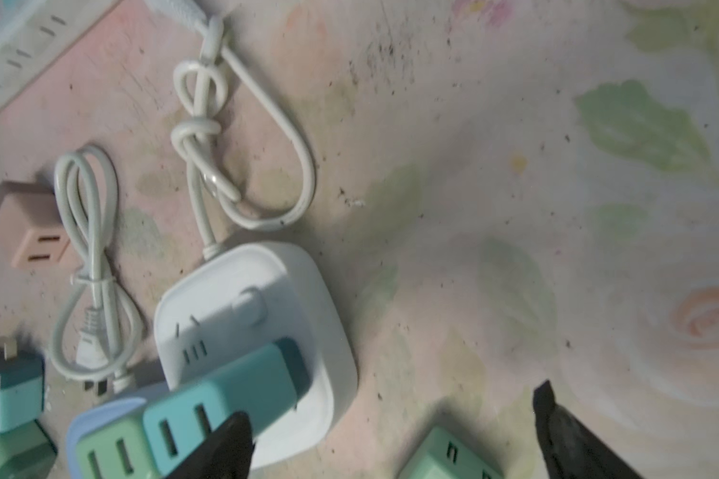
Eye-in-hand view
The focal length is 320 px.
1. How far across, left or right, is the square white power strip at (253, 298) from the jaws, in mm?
left by 68 mm
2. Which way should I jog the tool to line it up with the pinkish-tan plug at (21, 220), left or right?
left
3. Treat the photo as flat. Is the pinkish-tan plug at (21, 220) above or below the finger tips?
above
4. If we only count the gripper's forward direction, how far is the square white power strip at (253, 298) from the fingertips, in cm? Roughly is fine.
7 cm
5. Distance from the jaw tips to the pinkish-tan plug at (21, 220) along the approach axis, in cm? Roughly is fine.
15 cm
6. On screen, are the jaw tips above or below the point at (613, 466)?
above
